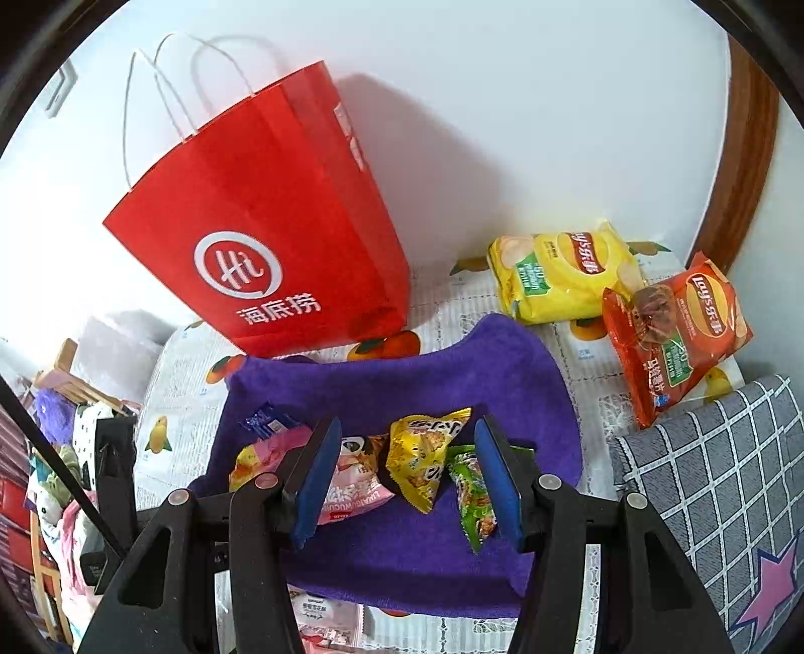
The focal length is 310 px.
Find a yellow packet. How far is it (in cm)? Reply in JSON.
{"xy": [427, 453], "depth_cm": 21.6}
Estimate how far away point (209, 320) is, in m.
0.305
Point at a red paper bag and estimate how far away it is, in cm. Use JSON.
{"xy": [267, 212], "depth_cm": 18.9}
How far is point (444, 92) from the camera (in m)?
0.211
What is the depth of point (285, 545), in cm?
6.2
